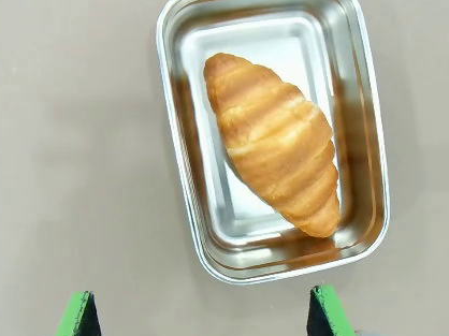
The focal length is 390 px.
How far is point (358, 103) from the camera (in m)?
0.260
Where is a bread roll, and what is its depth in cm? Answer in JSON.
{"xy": [276, 133], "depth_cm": 25.0}
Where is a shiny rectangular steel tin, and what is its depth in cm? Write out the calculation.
Position in the image: (295, 26)
Edge pixels: (174, 142), (378, 108)
Size in pixels = sqrt((378 - 174)**2 + (142 - 108)**2) = 207 px
True size ~ 13.9 cm
Distance from the camera = focal length * true size / size in pixels = 390 * 13.9 / 207 = 26.2 cm
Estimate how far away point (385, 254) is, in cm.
30.8
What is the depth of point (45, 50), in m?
0.264
